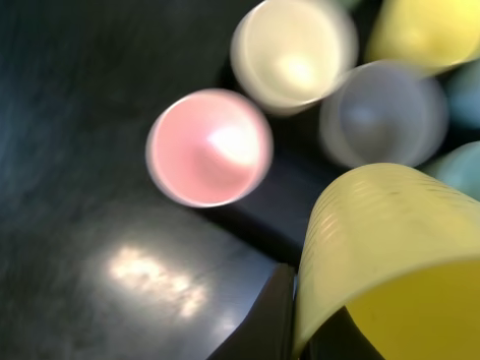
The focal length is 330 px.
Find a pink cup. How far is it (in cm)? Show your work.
Pixel: (211, 147)
Endpoints: (146, 148), (272, 148)
Span in pixels = 272 - 146 = 126 px
Actual span ≈ 8.0 cm
Distance from the camera = focal length * actual span / span in pixels = 330 * 8.0 / 126 = 21.0 cm
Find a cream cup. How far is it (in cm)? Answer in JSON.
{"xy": [294, 51], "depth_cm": 22.8}
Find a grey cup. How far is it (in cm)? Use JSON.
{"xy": [380, 112], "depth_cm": 23.5}
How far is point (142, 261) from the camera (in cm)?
28.2
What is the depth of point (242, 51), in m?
0.21
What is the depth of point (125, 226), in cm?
28.2
